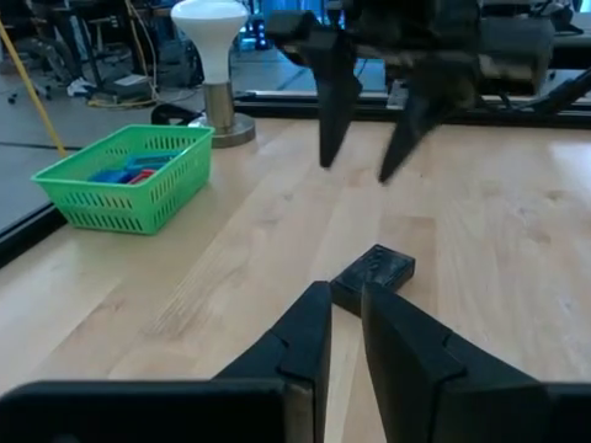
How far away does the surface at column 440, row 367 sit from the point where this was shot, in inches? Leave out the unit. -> 2.4
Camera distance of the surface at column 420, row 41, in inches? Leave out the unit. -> 9.2
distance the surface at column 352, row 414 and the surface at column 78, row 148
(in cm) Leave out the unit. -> 328.6
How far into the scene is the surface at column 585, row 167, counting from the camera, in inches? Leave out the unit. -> 16.9
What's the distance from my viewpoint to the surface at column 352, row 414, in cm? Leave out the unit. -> 20.1
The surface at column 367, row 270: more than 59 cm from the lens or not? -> no
